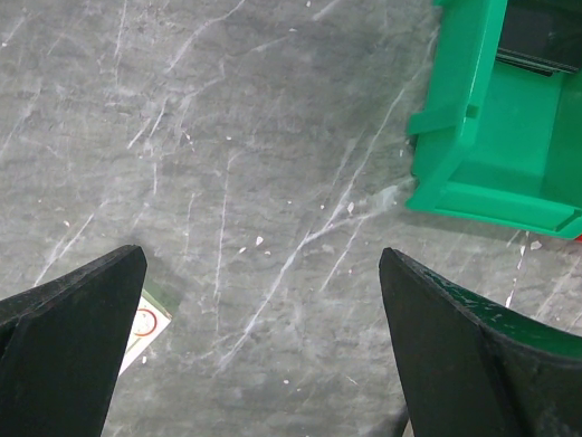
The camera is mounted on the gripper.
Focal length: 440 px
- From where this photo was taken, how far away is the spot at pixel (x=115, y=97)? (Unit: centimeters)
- Around 27.7cm.
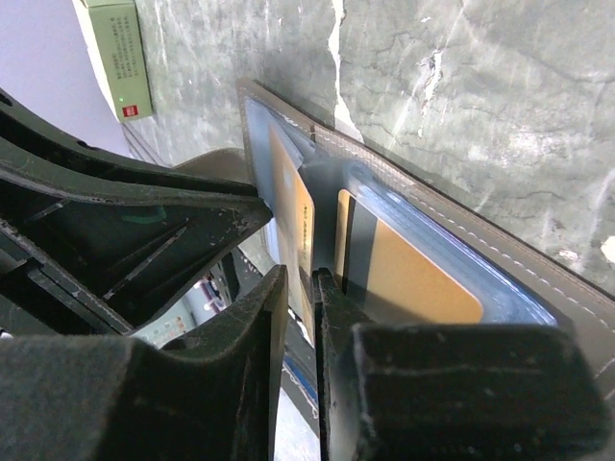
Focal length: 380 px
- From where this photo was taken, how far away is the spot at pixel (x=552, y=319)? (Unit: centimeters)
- Around 8.0cm.
